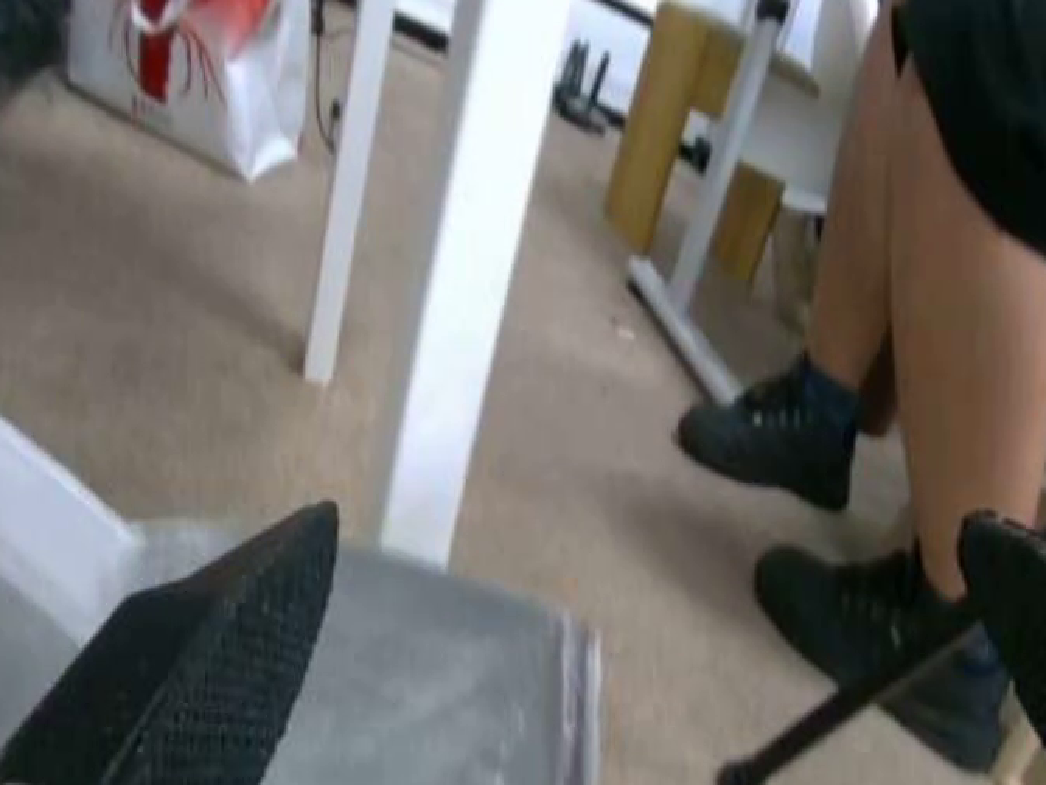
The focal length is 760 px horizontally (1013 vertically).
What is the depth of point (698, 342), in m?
1.37
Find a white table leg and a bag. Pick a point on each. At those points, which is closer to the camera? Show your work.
White table leg: pixel (467, 260), depth ≈ 27.9 cm
Bag: pixel (187, 19), depth ≈ 109.5 cm
Comparison: 27.9 < 109.5
Closer to the camera: white table leg
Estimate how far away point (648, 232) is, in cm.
188.3
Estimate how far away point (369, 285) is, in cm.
110.8
